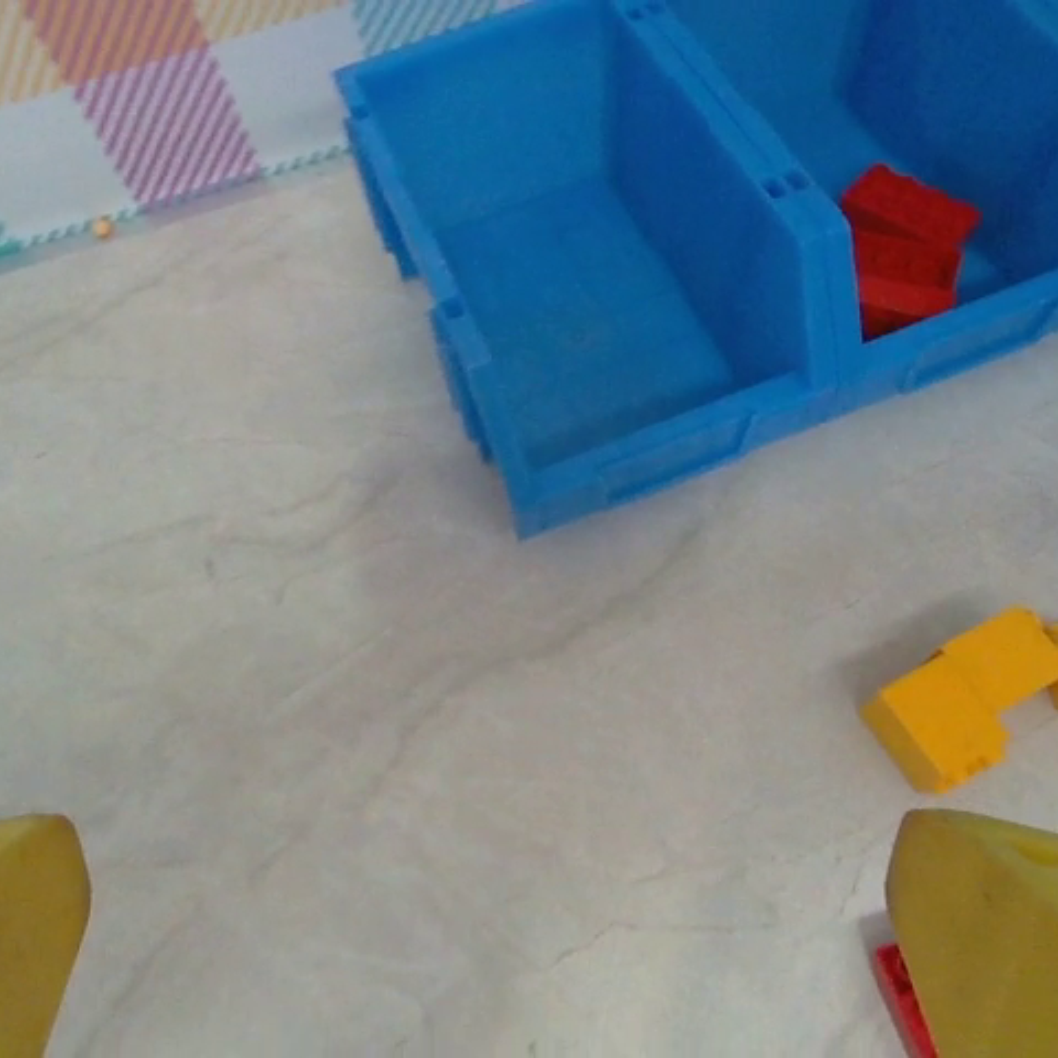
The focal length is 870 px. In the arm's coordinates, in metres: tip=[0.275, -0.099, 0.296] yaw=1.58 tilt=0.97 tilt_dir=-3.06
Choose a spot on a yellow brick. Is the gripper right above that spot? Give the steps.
Yellow brick: at (937, 728)
Going straight down, the gripper lands at: (561, 972)
Gap right in the image ~ 0.149 m
Gap up in the image ~ 0.079 m
Image right, in the arm's axes = (cos(yaw), sin(yaw)) = (cos(1.58), sin(1.58)) = (-0.009, 1.000)
Image up, in the arm's axes = (-sin(yaw), cos(yaw)) = (-1.000, -0.009)
Move = gap right * image right + gap up * image up = 0.149 * (-0.009, 1.000) + 0.079 * (-1.000, -0.009) = (-0.080, 0.148) m
Target = tip + move = (0.275, -0.099) + (-0.080, 0.148) = (0.195, 0.049) m
Distance to move = sqrt((-0.080)**2 + 0.148**2) = 0.168 m
Lined up (within 0.02 m)? 0.168 >= 0.02, so no
